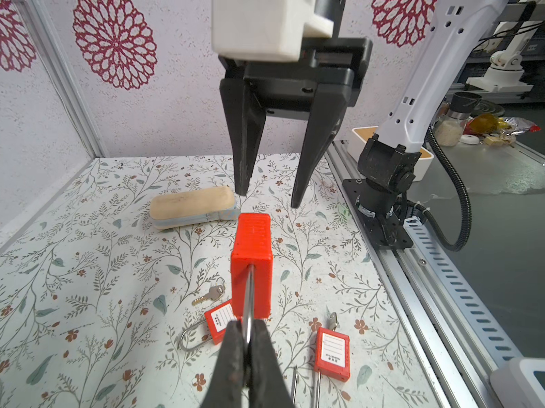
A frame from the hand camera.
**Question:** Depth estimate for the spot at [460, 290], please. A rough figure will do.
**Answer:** Estimated at 394 mm.

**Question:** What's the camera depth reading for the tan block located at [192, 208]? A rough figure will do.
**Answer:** The tan block located at [192, 208] sits about 446 mm away.

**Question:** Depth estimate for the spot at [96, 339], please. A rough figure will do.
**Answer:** 298 mm.

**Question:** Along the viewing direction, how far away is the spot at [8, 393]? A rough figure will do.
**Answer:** I'd estimate 245 mm.

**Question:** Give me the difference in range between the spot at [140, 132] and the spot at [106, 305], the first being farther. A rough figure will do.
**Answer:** Roughly 353 mm farther from the camera.

